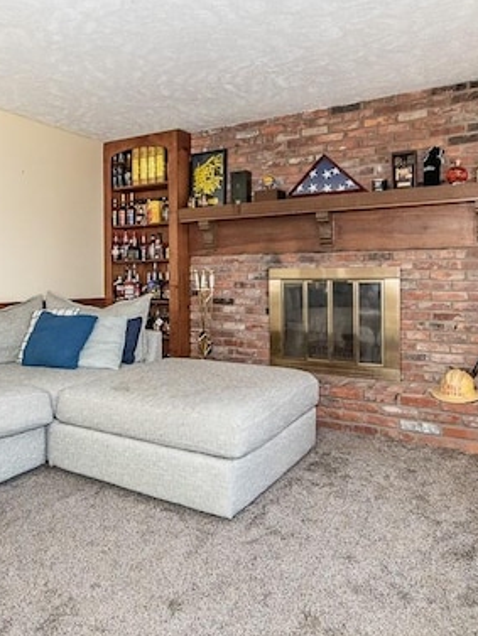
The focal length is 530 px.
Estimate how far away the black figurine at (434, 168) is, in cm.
344.3
